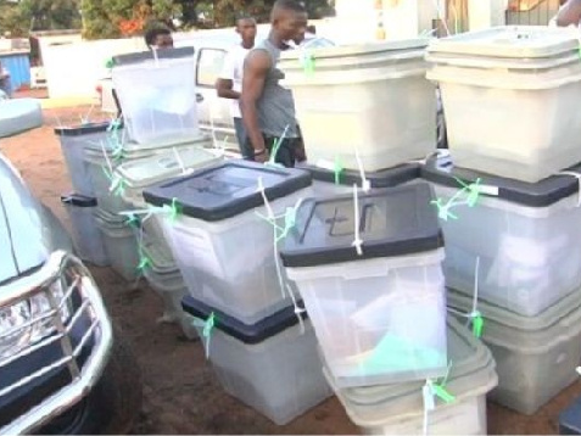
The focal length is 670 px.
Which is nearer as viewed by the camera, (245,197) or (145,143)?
(245,197)

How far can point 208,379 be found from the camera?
3.37m

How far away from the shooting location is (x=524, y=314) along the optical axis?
256 cm

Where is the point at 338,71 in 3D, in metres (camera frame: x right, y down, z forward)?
(0.19, -0.60, 2.76)

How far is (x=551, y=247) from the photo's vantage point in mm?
2472

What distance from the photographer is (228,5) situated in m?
19.6

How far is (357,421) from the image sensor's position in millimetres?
2222

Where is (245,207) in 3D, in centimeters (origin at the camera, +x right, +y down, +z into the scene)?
(-17, -4, 258)

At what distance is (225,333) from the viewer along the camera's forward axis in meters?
2.85

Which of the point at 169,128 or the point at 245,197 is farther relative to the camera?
the point at 169,128

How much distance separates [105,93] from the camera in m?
10.4

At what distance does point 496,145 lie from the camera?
8.14 feet

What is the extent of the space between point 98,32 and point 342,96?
19.9 metres

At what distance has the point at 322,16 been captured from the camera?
803 inches

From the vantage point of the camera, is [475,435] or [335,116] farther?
[335,116]

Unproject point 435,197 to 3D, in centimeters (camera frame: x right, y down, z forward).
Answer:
(56, -8, 258)

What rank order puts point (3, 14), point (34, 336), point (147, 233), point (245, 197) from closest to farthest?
point (34, 336), point (245, 197), point (147, 233), point (3, 14)

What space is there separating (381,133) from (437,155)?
0.30m

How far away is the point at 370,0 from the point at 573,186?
460 inches

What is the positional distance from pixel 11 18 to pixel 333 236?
3226cm

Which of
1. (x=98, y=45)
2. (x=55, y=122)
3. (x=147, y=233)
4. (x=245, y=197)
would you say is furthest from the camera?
(x=98, y=45)

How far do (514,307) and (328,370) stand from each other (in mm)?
786

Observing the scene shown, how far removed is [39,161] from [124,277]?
251 inches
